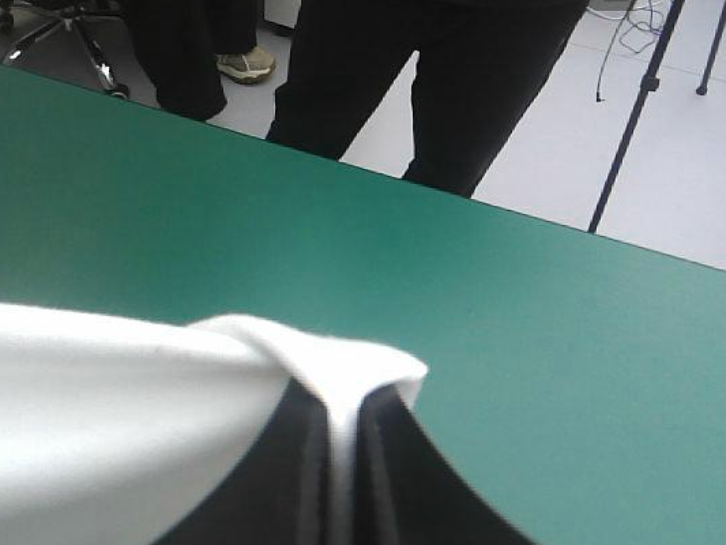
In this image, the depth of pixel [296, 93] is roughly 106.7 centimetres.
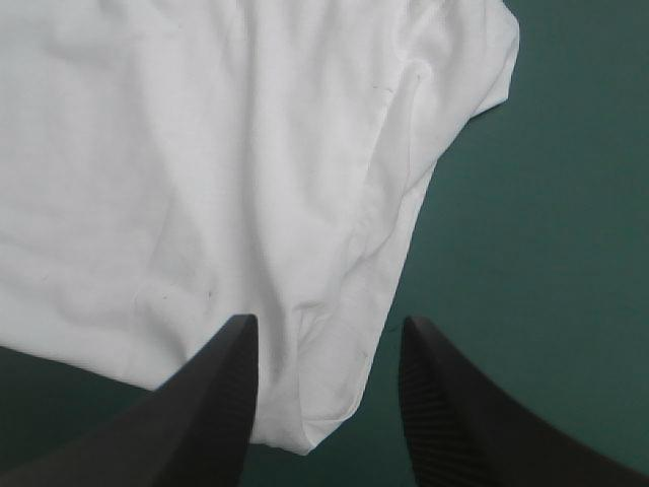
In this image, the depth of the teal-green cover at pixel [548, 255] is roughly 29.2 centimetres.
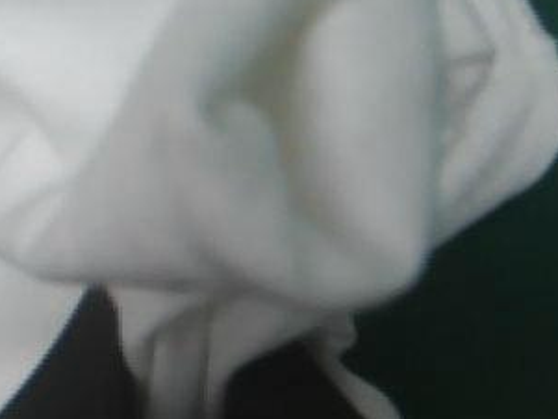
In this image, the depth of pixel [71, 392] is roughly 8.7 centimetres.
